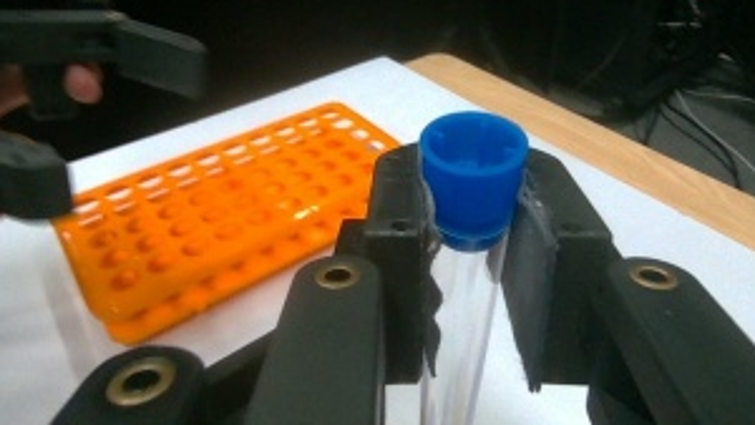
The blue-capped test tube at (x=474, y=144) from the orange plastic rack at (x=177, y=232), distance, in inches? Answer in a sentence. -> The distance of the blue-capped test tube at (x=474, y=144) from the orange plastic rack at (x=177, y=232) is about 13.0 in.
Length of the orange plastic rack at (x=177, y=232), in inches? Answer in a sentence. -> The actual length of the orange plastic rack at (x=177, y=232) is close to 9.4 in.
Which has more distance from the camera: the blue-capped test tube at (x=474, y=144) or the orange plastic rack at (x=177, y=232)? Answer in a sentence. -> Given the orange plastic rack at (x=177, y=232) and the blue-capped test tube at (x=474, y=144), the farther one from the lens is the orange plastic rack.
